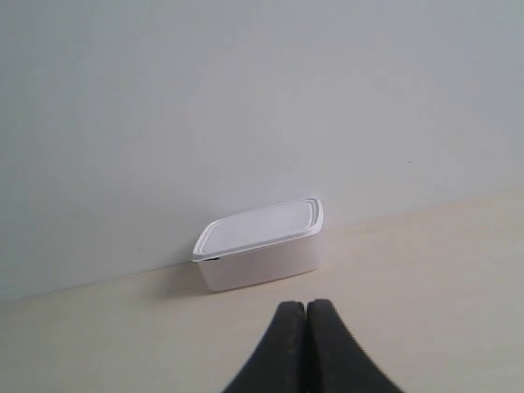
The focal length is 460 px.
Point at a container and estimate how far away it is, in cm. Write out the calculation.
Pixel: (269, 243)
Opposite edges: (193, 260), (321, 232)
Span in the image = sqrt((321 - 193)^2 + (260 - 232)^2) = 131 px
Real span ≈ 18.0 cm
Distance = focal length * real span / span in the image = 460 * 18.0 / 131 = 63.2 cm
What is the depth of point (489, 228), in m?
0.627
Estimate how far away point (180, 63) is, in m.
0.660
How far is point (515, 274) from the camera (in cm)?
51.6
